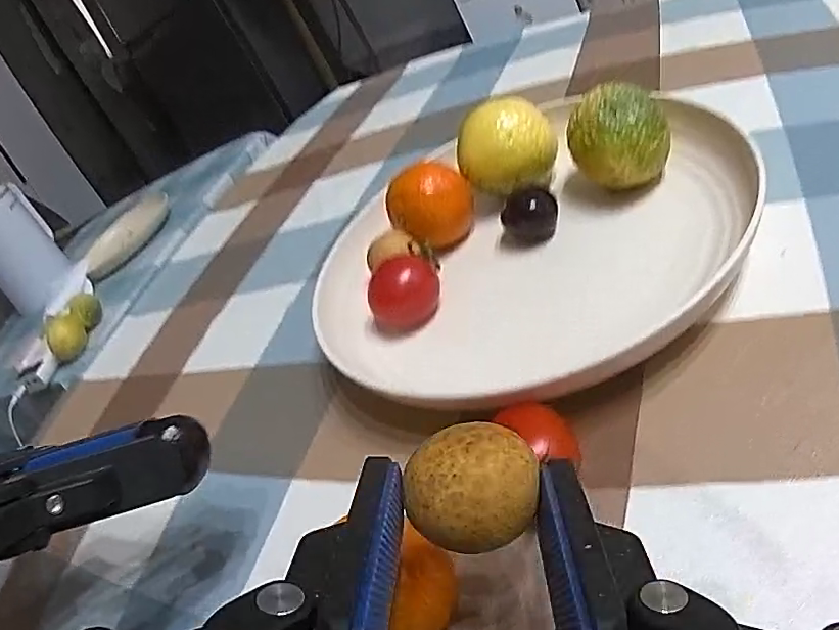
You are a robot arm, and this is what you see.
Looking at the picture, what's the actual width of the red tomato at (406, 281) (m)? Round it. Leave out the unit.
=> 0.03
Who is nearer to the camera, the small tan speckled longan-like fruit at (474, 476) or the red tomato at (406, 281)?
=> small tan speckled longan-like fruit
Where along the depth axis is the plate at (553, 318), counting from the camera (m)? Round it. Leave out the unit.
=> 0.24
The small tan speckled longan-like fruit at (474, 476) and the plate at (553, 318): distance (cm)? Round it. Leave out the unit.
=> 13
